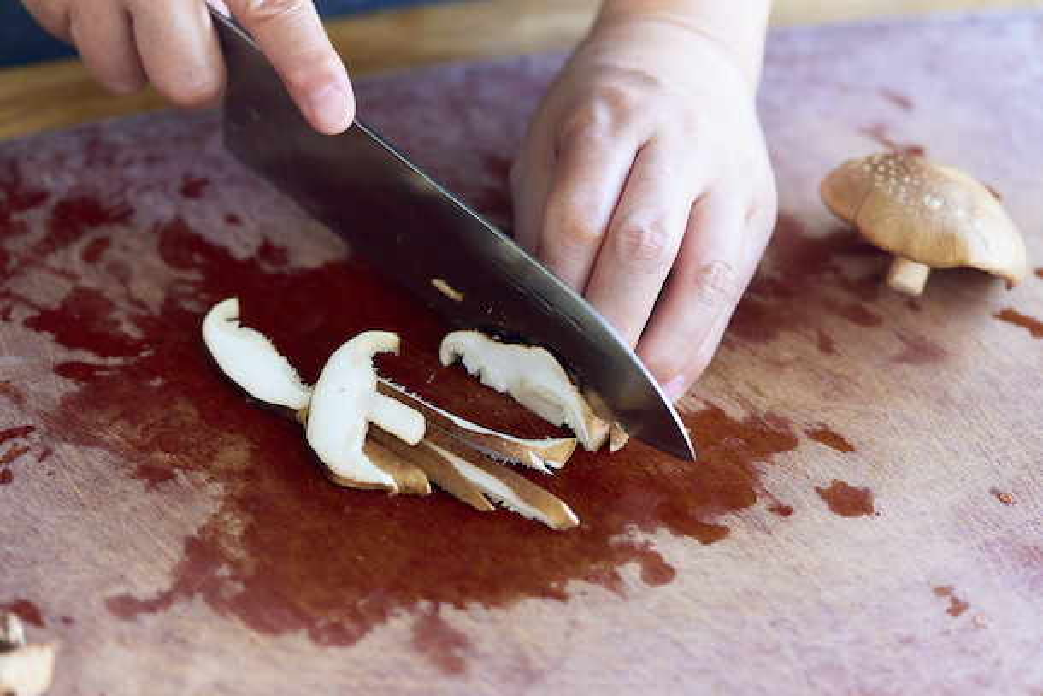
Q1. Looking at this picture, how long is the whole mushroom located at <925, 218>?
A1. Probably 63 millimeters.

